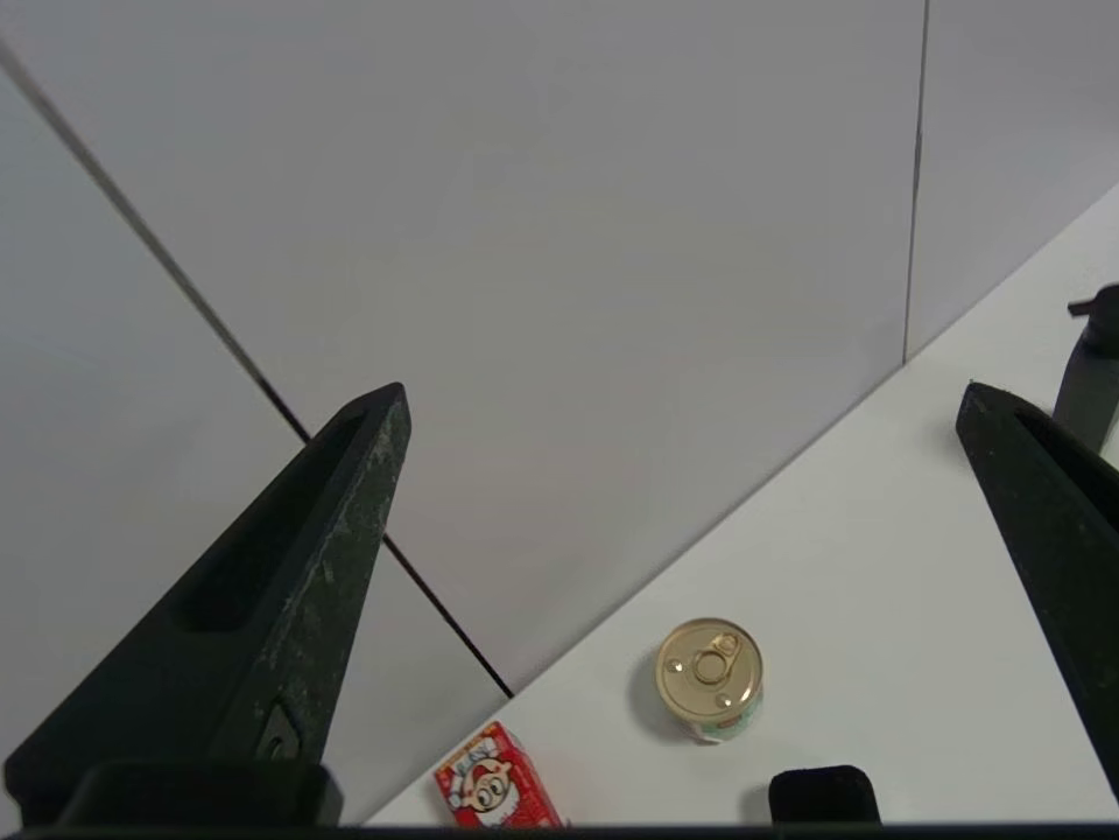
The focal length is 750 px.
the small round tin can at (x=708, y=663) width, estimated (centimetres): 6.4
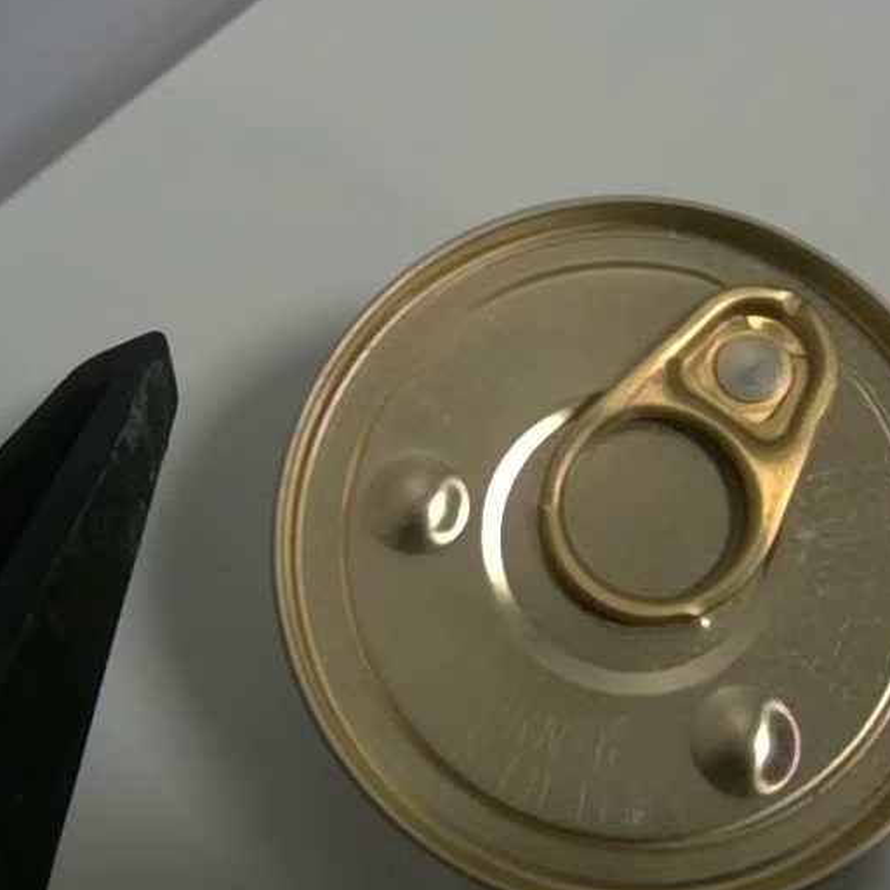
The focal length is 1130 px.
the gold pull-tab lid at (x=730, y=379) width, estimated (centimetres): 2.2
